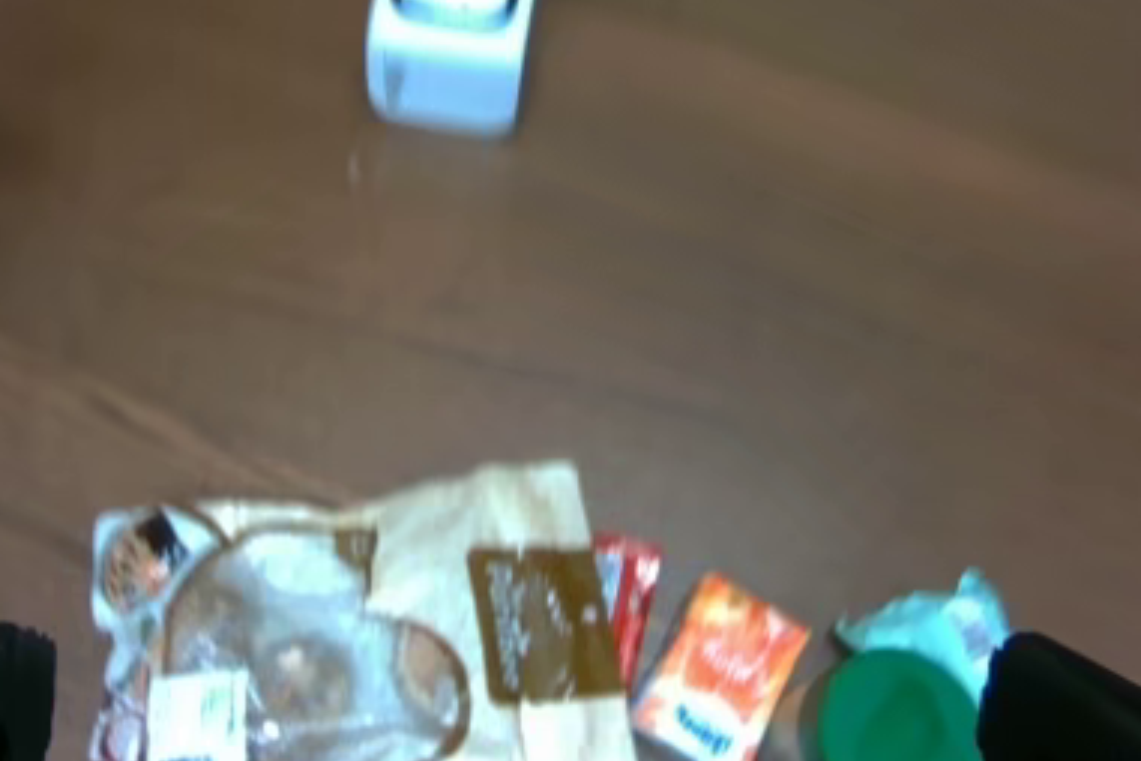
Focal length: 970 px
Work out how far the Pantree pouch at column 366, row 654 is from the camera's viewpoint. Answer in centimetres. 42.0 cm
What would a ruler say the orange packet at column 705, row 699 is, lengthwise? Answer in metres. 0.072 m
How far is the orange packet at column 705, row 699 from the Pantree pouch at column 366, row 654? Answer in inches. 5.8 in
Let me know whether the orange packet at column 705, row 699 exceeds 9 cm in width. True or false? False
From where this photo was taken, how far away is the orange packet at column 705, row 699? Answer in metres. 0.413 m
